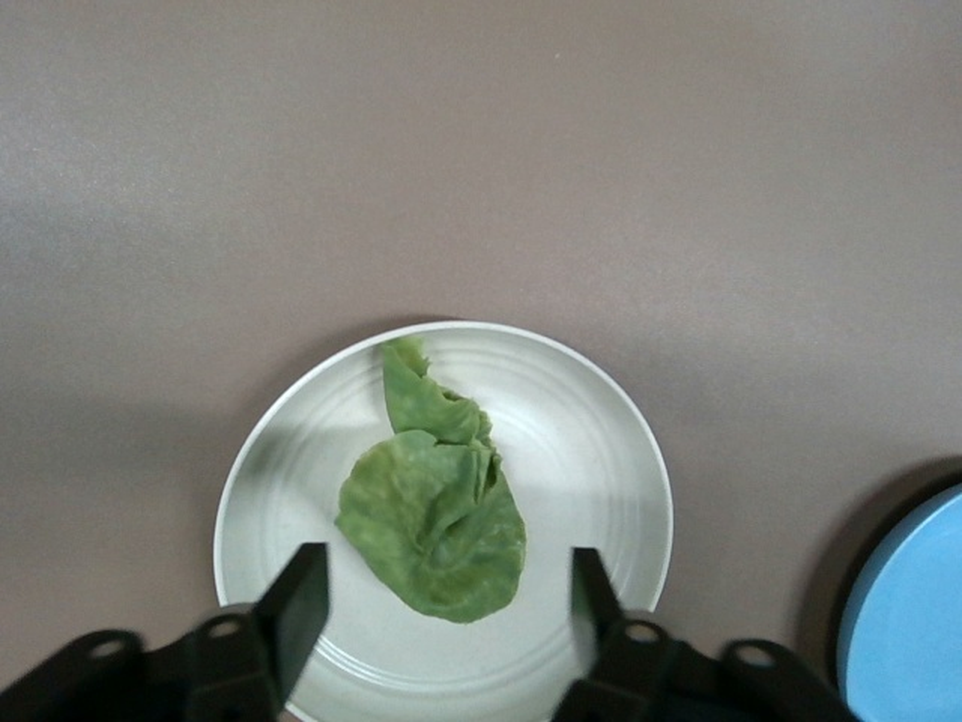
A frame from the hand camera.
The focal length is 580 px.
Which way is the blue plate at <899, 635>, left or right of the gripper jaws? right
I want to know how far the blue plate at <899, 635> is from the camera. approx. 31.8 cm
